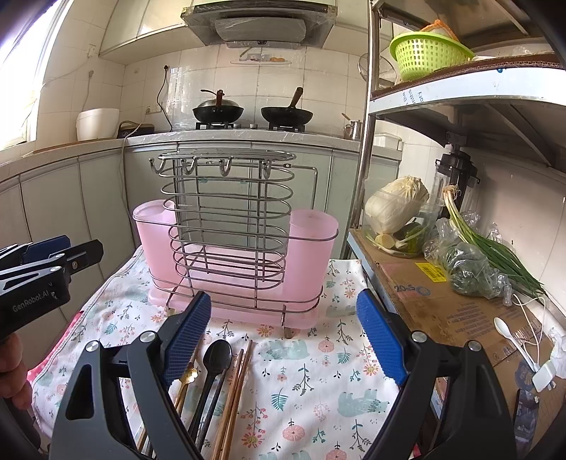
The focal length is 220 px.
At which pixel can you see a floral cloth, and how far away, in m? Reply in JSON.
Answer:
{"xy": [318, 372], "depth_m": 0.234}

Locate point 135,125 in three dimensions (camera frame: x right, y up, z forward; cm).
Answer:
(-98.4, 71.2, 105.7)

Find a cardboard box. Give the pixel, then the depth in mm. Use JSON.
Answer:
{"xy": [449, 304], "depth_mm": 304}

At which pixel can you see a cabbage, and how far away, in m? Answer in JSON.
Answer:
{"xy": [396, 204], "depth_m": 0.463}

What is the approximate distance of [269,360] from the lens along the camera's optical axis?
0.817 ft

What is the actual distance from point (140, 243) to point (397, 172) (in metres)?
1.591

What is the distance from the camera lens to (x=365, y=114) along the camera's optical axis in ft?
1.718

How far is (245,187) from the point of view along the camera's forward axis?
1061 millimetres

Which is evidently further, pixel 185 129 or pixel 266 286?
pixel 185 129

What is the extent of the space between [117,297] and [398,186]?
26.37 inches

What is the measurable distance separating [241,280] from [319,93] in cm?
151.1

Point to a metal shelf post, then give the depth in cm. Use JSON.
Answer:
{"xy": [367, 142], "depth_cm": 54.4}

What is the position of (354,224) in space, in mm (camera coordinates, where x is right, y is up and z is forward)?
(215, 28, 641)

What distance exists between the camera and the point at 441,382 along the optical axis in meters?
0.172

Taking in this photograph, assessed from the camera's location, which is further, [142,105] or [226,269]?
[142,105]

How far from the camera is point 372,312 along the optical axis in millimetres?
99

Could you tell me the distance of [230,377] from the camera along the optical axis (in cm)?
21.9

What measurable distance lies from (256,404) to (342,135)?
1.625 m

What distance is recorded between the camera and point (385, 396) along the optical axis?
192 mm

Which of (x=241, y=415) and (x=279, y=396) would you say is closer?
(x=241, y=415)

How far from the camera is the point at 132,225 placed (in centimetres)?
113.1

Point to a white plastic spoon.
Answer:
[501, 327]

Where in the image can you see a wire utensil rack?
[226,211]
